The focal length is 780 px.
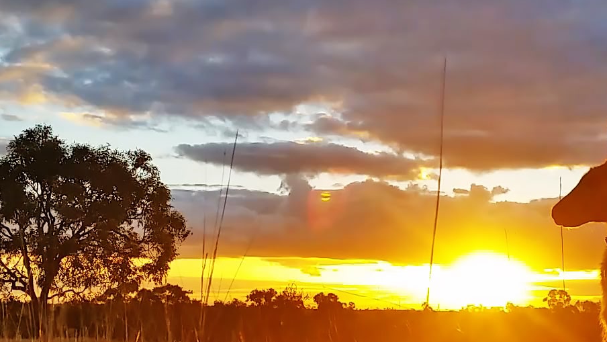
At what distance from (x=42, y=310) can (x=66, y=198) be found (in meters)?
29.9

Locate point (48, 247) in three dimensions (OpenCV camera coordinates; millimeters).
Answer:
(-10558, 3309, 34612)

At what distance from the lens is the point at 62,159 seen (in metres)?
38.2

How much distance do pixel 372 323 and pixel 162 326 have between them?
2903mm

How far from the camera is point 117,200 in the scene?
3675cm

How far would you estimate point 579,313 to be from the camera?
55.6 ft

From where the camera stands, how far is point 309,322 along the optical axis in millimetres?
8373

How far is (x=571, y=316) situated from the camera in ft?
56.6

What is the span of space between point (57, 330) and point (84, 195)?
96.9ft

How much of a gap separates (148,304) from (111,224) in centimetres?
2844

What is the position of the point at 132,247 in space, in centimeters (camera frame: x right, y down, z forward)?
(-719, 334, 3468)

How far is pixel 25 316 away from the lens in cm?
879

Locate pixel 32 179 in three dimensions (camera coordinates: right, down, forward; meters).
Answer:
(-12.20, 0.48, 38.07)

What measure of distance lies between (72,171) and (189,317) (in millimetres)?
32059

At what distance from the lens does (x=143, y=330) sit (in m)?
7.15

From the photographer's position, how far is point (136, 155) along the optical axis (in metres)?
39.0

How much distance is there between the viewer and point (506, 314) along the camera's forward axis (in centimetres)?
1209
